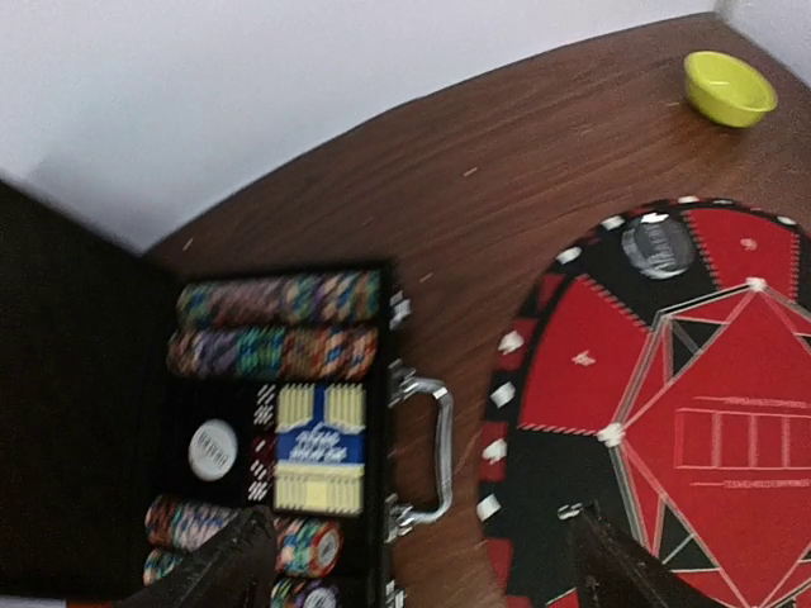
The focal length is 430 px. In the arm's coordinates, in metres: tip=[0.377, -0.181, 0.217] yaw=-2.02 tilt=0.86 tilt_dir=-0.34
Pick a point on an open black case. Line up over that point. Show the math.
Open black case: pixel (382, 381)
Where the gripper would land: (460, 509)
Gap right in the picture ≈ -0.052 m
Gap up in the picture ≈ 0.089 m
Picture right, in the arm's axes = (cos(yaw), sin(yaw)) = (cos(-2.02), sin(-2.02)) = (-0.434, -0.901)
Picture up, in the arm's axes = (-sin(yaw), cos(yaw)) = (0.901, -0.434)
Move = gap right × picture right + gap up × picture up = -0.052 × (-0.434, -0.901) + 0.089 × (0.901, -0.434) = (0.103, 0.008) m
Goal = tip + move = (0.377, -0.181) + (0.103, 0.008) = (0.480, -0.173) m
Length of the move = √(0.103² + 0.008²) = 0.103 m
Lined up before moving (within 0.02 m)? 0.103 ≥ 0.02, so no
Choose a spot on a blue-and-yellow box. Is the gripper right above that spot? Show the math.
Blue-and-yellow box: pixel (319, 443)
Where the gripper would land: (460, 509)
Gap right in the picture ≈ -0.097 m
Gap up in the picture ≈ 0.045 m
Picture right, in the arm's axes = (cos(yaw), sin(yaw)) = (cos(-2.02), sin(-2.02)) = (-0.434, -0.901)
Picture up, in the arm's axes = (-sin(yaw), cos(yaw)) = (0.901, -0.434)
Move = gap right × picture right + gap up × picture up = -0.097 × (-0.434, -0.901) + 0.045 × (0.901, -0.434) = (0.083, 0.068) m
Goal = tip + move = (0.377, -0.181) + (0.083, 0.068) = (0.460, -0.113) m
Length of the move = √(0.083² + 0.068²) = 0.107 m
Lined up (within 0.02 m)? 0.107 ≥ 0.02, so no
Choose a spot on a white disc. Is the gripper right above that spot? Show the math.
White disc: pixel (213, 449)
Where the gripper would land: (460, 509)
Gap right in the picture ≈ -0.202 m
Gap up in the picture ≈ 0.038 m
Picture right, in the arm's axes = (cos(yaw), sin(yaw)) = (cos(-2.02), sin(-2.02)) = (-0.434, -0.901)
Picture up, in the arm's axes = (-sin(yaw), cos(yaw)) = (0.901, -0.434)
Move = gap right × picture right + gap up × picture up = -0.202 × (-0.434, -0.901) + 0.038 × (0.901, -0.434) = (0.122, 0.166) m
Goal = tip + move = (0.377, -0.181) + (0.122, 0.166) = (0.499, -0.015) m
Length of the move = √(0.122² + 0.166²) = 0.206 m
Lined up (within 0.02 m)? 0.206 ≥ 0.02, so no
